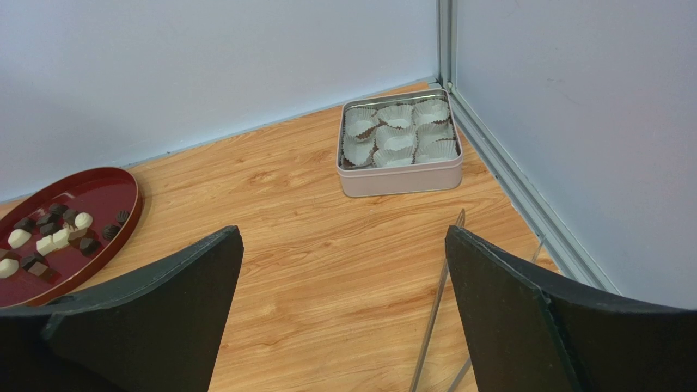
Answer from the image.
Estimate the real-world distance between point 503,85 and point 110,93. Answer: 27.7 in
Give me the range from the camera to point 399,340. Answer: 15.5 in
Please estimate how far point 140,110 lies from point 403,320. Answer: 24.9 in
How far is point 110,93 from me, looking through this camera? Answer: 25.8 in
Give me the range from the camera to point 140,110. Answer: 27.1 in
